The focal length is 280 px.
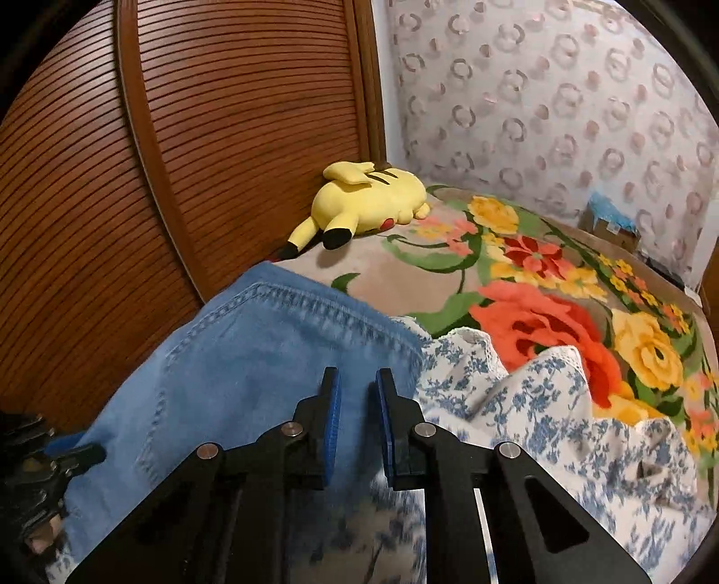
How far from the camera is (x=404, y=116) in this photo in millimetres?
1405

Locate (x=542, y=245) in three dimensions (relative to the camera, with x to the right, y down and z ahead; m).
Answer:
(0.573, -0.198, 0.735)

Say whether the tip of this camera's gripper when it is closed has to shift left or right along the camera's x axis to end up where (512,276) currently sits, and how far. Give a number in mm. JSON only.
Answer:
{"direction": "right", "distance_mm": 379}

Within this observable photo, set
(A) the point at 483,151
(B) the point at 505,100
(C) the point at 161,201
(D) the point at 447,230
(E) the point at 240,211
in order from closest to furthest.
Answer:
(C) the point at 161,201 < (E) the point at 240,211 < (D) the point at 447,230 < (B) the point at 505,100 < (A) the point at 483,151

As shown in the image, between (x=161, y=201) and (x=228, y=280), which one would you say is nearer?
(x=161, y=201)

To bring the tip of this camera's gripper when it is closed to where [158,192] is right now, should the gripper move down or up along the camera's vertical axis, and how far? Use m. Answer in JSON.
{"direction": "up", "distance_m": 0.256}

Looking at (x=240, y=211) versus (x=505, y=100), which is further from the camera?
(x=505, y=100)

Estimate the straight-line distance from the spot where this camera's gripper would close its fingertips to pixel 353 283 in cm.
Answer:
47.2

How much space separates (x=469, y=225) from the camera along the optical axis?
80.3 cm

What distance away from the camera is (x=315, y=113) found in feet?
2.082

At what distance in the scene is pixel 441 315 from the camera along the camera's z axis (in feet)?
1.755

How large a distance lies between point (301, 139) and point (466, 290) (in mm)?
563

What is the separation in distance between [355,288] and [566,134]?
139.5cm

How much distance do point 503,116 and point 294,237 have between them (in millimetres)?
1305

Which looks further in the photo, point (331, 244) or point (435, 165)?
point (435, 165)

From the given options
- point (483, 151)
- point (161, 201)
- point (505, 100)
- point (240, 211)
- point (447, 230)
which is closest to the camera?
point (161, 201)

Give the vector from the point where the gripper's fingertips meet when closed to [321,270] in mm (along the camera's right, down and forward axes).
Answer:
(-88, -122, 497)

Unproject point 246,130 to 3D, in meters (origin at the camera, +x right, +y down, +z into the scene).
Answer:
(-0.252, -0.397, 0.498)

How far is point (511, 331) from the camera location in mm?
510

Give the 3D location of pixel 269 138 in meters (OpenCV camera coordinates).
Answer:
(-0.214, -0.404, 0.558)

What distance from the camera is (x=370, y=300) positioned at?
554mm

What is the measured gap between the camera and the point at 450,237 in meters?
0.746

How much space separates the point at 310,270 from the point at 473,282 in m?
0.373

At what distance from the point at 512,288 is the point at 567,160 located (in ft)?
3.611

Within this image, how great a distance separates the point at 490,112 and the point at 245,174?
4.372ft

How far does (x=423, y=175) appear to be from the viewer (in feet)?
5.274

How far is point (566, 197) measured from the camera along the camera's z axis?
1.134 meters
